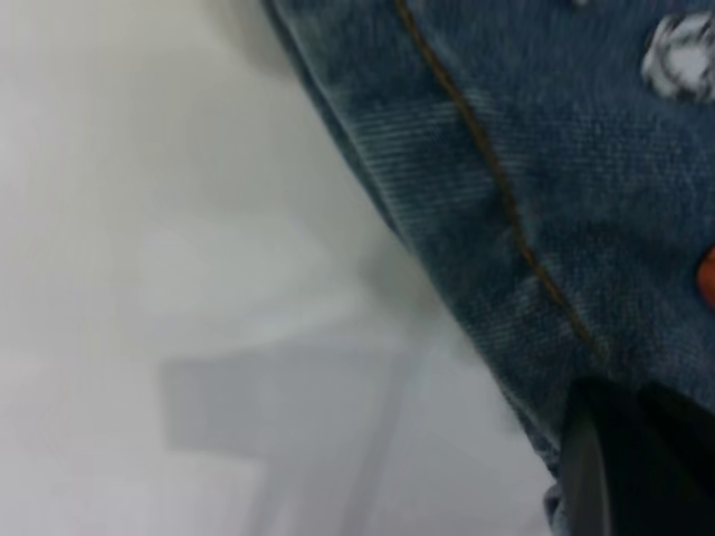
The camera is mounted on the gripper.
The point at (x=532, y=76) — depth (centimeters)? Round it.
13cm
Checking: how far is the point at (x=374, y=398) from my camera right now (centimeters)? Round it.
17cm
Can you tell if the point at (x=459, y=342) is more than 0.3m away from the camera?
no
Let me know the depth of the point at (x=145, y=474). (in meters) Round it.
0.18m
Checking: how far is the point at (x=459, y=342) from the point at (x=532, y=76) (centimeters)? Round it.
7cm
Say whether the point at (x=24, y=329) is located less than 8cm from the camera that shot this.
no
